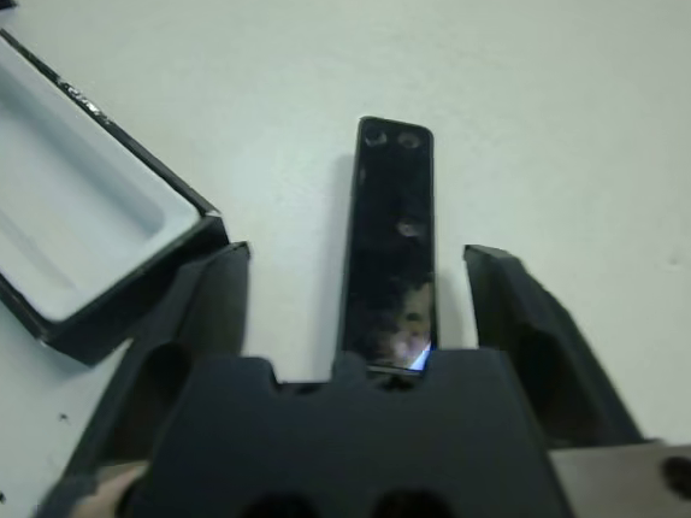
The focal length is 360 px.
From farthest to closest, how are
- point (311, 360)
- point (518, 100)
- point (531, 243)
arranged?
point (518, 100), point (531, 243), point (311, 360)

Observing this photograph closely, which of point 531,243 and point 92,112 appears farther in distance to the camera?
point 531,243

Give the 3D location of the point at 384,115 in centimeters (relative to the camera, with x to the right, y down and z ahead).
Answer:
(1.5, -5.6, 14.1)

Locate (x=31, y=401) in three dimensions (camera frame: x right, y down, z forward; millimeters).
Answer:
(-73, 33, 83)

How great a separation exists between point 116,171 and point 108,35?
0.087m

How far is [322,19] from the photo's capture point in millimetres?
164

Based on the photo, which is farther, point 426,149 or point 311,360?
point 426,149

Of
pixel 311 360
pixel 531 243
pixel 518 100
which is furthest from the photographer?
pixel 518 100

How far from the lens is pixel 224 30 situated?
5.98 inches

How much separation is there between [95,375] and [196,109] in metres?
0.092

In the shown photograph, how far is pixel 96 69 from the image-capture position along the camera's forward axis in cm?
13.3

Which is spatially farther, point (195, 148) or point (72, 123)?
point (195, 148)

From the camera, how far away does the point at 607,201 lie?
134 millimetres

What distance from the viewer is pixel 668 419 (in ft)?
0.318

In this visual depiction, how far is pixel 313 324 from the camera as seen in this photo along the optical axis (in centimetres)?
9.9

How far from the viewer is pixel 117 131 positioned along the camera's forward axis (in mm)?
98

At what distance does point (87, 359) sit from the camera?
0.086 meters

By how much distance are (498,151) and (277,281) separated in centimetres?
10.0

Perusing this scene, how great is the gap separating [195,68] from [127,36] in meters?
0.031

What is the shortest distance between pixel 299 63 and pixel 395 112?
0.044 m

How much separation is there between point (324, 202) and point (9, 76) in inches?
3.81

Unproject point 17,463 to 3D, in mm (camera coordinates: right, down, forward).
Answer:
(-73, 45, 77)

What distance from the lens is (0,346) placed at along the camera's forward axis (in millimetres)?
88
